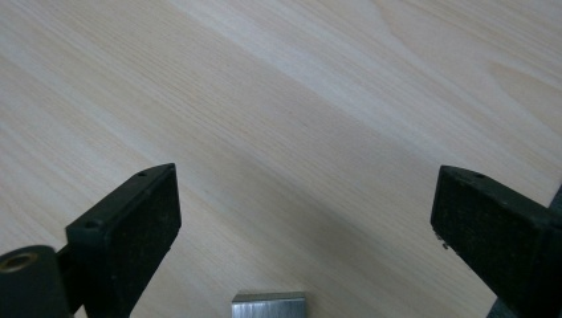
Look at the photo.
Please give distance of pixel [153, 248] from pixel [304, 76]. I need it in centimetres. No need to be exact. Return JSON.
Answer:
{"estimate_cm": 12}
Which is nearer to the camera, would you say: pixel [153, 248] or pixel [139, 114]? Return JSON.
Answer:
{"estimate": "pixel [153, 248]"}
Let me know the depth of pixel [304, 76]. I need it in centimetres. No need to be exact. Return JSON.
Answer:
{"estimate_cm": 16}
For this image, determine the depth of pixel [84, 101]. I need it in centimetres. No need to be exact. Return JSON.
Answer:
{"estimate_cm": 16}
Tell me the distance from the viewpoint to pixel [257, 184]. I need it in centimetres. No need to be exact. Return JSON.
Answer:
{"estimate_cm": 15}
